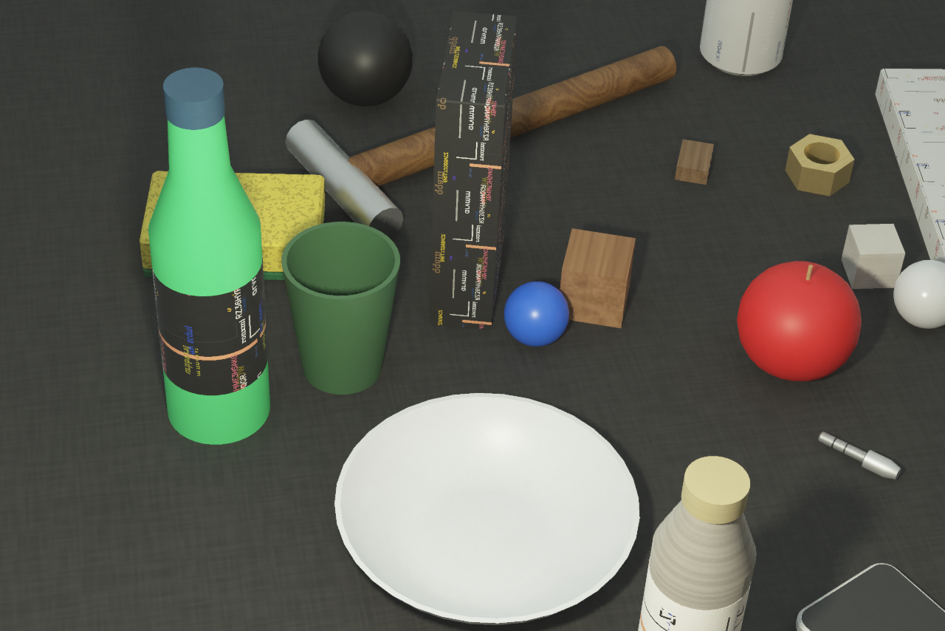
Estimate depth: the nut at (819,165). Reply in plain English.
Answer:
Close to 123.3 cm.
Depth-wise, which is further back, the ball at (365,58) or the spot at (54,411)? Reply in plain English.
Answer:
Looks like the ball at (365,58).
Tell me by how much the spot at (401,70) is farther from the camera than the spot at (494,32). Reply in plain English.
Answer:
Depth difference is 19.7 cm.
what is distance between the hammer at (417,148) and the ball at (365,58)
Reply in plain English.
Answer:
Roughly 7.8 cm.
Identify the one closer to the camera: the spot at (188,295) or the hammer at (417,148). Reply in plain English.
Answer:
The spot at (188,295) is the nearer one.
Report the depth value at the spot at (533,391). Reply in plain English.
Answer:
I'd estimate 109.2 cm.
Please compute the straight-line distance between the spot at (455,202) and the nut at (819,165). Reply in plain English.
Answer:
Roughly 30.0 cm in a straight line.
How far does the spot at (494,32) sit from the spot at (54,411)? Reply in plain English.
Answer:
Close to 34.0 cm.
